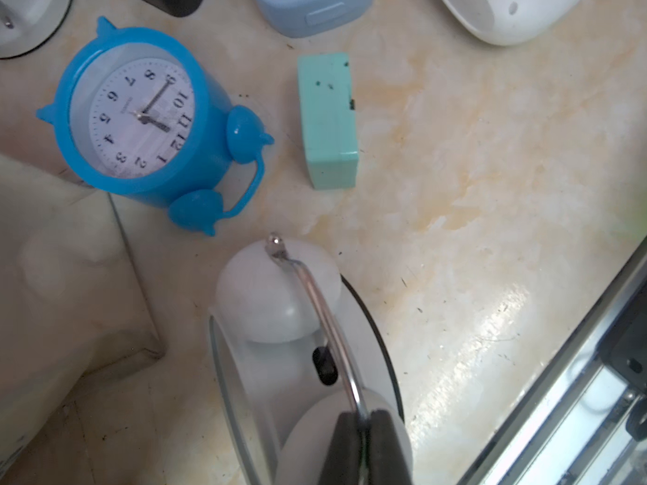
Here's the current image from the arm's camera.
width (the alarm clock at (153, 131)): 92 millimetres
